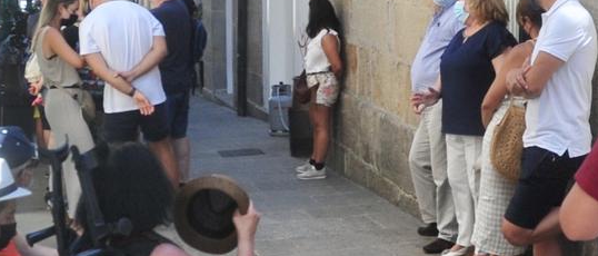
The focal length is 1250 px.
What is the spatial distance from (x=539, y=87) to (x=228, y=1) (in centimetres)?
1135

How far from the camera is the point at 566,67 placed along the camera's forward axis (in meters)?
5.33

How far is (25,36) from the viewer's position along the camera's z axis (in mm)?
14562

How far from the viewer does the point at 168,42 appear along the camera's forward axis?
9054 millimetres

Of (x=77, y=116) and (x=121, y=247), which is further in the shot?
(x=77, y=116)

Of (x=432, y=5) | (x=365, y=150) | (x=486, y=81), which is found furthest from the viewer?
(x=365, y=150)

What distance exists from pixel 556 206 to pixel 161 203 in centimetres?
246

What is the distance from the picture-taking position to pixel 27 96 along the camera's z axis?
11747 mm

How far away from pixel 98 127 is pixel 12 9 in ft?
25.6

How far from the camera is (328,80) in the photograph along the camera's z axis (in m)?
9.71

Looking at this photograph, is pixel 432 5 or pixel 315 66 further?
pixel 315 66

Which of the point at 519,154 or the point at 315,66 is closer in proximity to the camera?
the point at 519,154

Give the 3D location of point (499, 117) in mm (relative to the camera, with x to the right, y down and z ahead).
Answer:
(931, -50, 5763)

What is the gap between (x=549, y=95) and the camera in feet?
17.6

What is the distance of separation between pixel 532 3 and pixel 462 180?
1351mm

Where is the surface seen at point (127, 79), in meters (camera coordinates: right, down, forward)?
(-1.06, -0.30, 7.99)

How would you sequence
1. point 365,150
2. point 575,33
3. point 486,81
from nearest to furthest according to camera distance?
point 575,33, point 486,81, point 365,150

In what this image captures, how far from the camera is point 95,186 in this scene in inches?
136

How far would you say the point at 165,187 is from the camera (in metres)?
3.54

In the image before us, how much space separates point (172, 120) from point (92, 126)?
3.42 feet

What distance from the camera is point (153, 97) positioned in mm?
8139

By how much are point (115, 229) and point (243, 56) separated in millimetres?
11223

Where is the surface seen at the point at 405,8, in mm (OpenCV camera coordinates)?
(711, -803, 8385)
